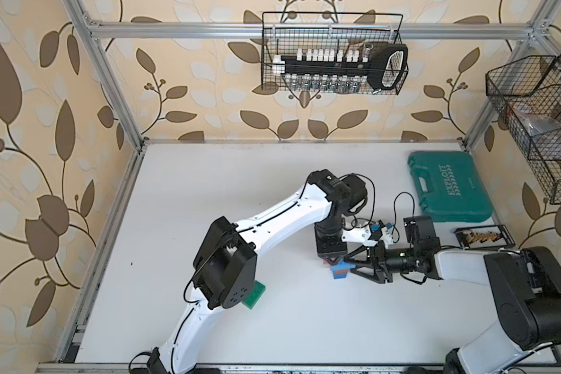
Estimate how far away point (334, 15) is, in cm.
91.9
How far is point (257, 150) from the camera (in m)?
1.220
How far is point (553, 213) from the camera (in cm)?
89.1
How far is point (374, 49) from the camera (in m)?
0.800
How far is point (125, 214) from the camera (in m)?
1.054
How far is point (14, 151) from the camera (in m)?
0.712
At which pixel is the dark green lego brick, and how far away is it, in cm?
(257, 290), 88.2 cm
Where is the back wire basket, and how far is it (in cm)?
(283, 33), 92.6 cm
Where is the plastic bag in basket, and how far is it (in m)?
(548, 137), 0.710 m
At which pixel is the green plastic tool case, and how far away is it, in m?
(450, 187), 1.036 m
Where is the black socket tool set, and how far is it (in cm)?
(375, 66), 84.8 cm
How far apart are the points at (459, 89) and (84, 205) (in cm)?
116.3
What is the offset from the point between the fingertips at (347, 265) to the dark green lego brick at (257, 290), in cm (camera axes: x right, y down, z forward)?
-22.8, 6.4, 0.3
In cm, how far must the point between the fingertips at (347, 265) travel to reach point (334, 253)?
14.8
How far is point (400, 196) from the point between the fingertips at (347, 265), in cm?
21.7
